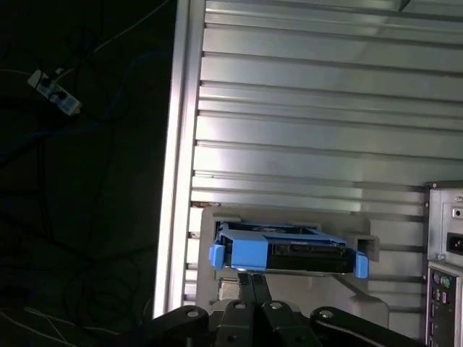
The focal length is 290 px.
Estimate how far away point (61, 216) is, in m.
1.160
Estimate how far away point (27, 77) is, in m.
1.167
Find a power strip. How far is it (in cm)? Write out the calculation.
Location: (55, 94)
Edge pixels: (32, 75), (78, 112)
Size in pixels = √((78 − 32)² + (112 − 75)²) = 59 px
Physical size ≈ 24.0 cm
Distance = focal length × physical size / size in pixels = 290 × 24.0 / 59 = 118.0 cm
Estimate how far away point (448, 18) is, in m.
0.390
